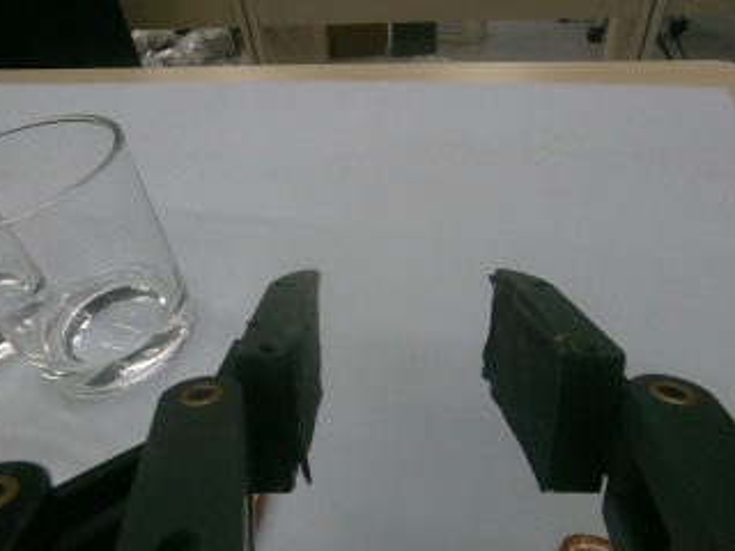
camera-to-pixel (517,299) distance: 8.9 centimeters
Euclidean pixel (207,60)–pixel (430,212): 240.7 centimeters
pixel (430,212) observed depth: 25.6 centimeters
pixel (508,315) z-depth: 9.2 centimeters
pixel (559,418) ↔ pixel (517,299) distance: 2.3 centimeters
